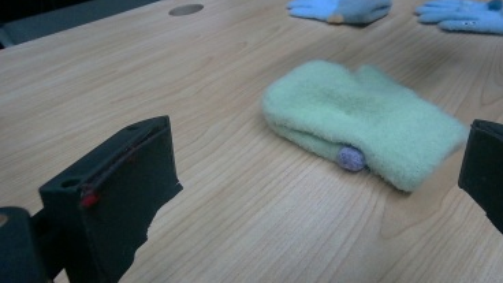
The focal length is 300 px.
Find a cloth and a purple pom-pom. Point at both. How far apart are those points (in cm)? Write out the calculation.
Cloth: at (332, 108), depth ≈ 18.0 cm
Purple pom-pom: at (350, 156), depth ≈ 16.0 cm
Difference across the image ≈ 2.7 cm
Depth difference = 18.0 − 16.0 = 2.0 cm
Straight-line distance = √(difference across the image² + depth difference²) = √(2.7² + 2.0²) = 3.4 cm
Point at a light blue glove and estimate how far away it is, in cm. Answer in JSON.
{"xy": [332, 6], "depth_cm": 34.9}
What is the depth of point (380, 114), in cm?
17.2
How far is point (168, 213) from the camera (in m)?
0.154
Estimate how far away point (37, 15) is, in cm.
133.8
